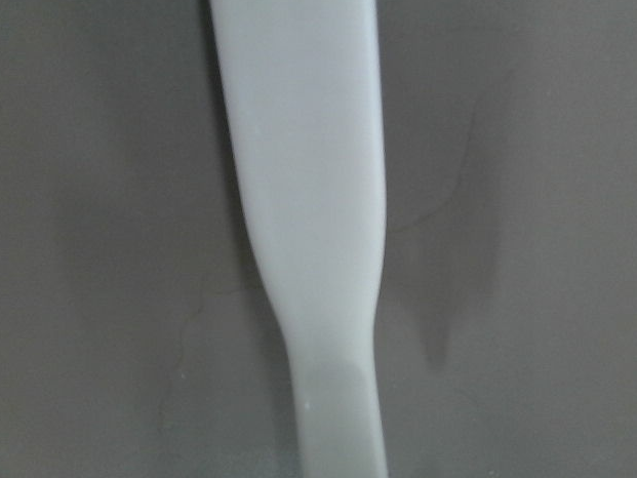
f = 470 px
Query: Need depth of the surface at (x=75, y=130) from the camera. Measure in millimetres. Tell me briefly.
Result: Looking through the camera, the surface at (x=75, y=130) is about 162 millimetres away.
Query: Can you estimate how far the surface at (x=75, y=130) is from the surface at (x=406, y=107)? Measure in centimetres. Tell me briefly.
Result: The surface at (x=75, y=130) lies at a distance from the surface at (x=406, y=107) of about 11.5 centimetres.
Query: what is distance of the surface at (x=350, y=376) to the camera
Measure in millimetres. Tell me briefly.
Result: From the lens, the surface at (x=350, y=376) is about 172 millimetres away.
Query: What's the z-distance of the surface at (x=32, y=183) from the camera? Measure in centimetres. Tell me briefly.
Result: The range from the camera to the surface at (x=32, y=183) is 16.5 centimetres.
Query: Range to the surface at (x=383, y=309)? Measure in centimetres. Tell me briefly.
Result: The distance between the lens and the surface at (x=383, y=309) is 18.8 centimetres.
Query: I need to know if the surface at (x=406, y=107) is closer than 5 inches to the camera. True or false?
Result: false
